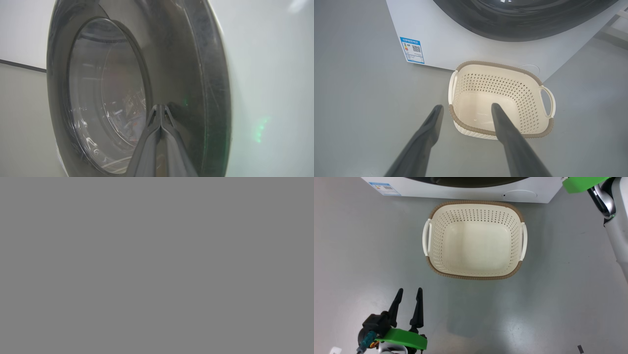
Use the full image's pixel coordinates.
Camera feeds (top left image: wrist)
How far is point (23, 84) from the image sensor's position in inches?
35.47

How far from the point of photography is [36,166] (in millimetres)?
457

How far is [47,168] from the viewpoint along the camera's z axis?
18.36 inches

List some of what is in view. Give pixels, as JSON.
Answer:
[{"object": "glass window", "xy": [105, 98]}, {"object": "washing machine door", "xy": [176, 61]}]

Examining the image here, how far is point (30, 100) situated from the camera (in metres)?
0.784

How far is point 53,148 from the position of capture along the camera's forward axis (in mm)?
543

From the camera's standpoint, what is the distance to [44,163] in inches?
18.78

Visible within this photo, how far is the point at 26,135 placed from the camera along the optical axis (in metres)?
0.557

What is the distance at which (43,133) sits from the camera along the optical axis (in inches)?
23.63
